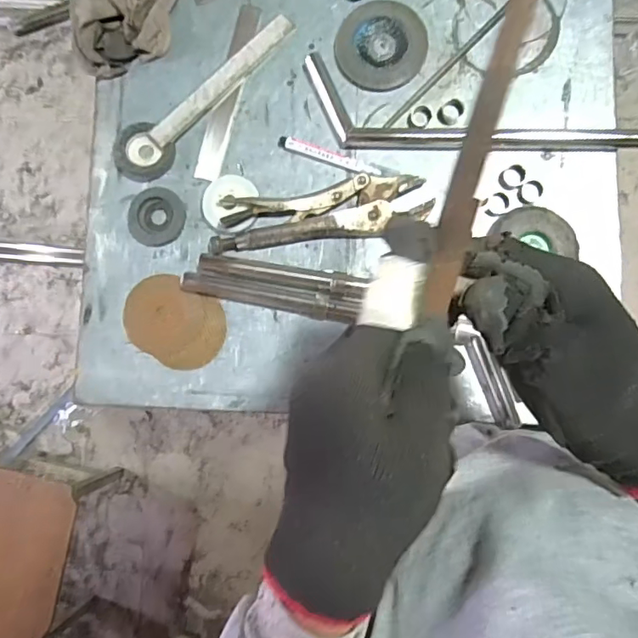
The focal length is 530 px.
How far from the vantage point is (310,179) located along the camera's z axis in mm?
553

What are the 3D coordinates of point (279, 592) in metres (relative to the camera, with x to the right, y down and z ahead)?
(-0.019, 0.133, 0.267)

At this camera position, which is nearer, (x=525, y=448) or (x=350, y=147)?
(x=525, y=448)

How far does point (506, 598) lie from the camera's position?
0.777 feet

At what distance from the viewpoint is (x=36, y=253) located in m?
1.607

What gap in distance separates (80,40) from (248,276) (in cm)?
30.8

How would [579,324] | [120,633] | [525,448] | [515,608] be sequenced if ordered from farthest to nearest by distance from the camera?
[120,633] → [525,448] → [579,324] → [515,608]

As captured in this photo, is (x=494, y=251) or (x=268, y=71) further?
(x=268, y=71)

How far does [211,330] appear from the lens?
22.02 inches

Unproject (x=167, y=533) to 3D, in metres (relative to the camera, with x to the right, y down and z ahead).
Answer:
(-0.389, 0.553, 1.431)

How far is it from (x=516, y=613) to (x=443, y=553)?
0.070 metres

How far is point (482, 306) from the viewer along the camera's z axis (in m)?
0.271

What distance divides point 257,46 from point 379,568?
524 millimetres

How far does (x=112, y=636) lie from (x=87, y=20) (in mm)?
1505

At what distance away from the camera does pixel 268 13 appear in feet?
1.868

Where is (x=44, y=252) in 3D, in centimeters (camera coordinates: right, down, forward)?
(-80.4, -19.8, 160.9)

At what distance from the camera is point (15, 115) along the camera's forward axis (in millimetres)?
1623

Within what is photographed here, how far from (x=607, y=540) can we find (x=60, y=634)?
61.51 inches

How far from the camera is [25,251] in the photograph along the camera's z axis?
1601mm

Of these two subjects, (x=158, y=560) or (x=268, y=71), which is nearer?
(x=268, y=71)

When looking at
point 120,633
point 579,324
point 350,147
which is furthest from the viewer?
point 120,633

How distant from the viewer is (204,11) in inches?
22.69

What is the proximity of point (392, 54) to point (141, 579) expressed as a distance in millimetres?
1468
